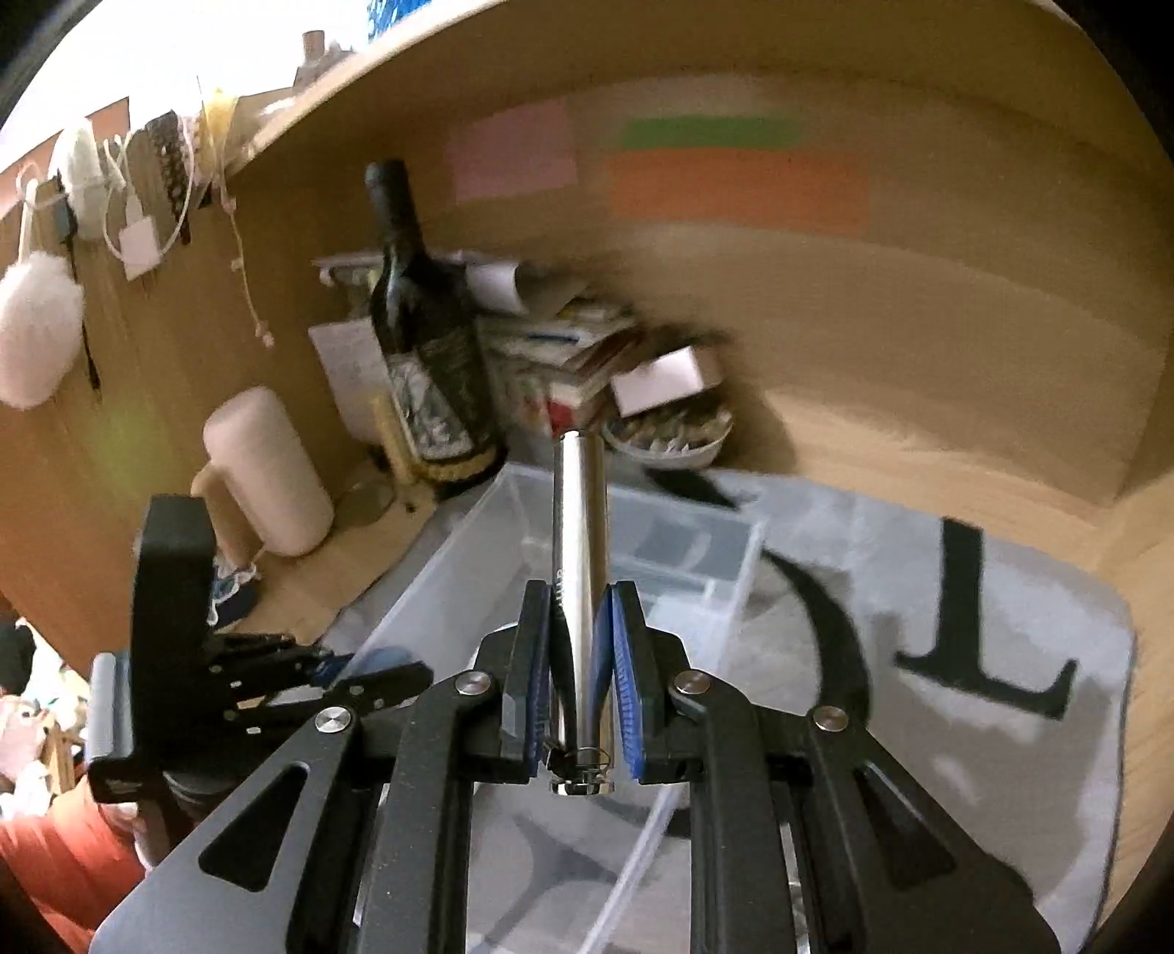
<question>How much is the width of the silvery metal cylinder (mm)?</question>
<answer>Approximately 13 millimeters.</answer>
